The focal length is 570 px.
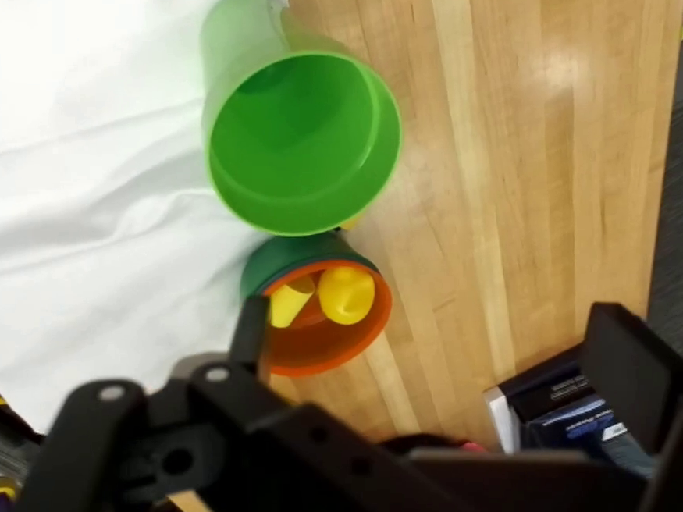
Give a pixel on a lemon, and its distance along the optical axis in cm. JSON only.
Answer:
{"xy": [346, 295], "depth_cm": 44.2}

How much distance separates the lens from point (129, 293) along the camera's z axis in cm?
43.7

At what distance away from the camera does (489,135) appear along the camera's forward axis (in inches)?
18.82

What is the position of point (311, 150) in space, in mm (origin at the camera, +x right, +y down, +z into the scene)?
(-17, -58, 312)

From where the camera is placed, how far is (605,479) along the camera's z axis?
91mm

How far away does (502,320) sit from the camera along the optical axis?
2.061 ft

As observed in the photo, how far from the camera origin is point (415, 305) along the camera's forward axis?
569mm

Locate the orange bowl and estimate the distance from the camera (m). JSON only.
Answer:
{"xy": [323, 348], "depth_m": 0.500}

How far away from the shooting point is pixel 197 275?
0.448 meters

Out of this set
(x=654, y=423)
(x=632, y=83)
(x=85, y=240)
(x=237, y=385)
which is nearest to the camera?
(x=237, y=385)

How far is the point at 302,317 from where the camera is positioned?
0.504 m

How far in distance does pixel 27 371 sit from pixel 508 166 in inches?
17.05

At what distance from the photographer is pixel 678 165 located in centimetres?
205.0

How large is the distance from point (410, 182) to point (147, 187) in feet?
0.689

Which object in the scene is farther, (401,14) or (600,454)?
(600,454)

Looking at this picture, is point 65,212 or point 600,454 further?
point 600,454

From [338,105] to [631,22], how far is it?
0.982ft

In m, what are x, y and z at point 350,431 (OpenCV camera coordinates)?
(0.001, 0.028, 0.091)

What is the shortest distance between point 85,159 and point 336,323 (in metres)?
0.245
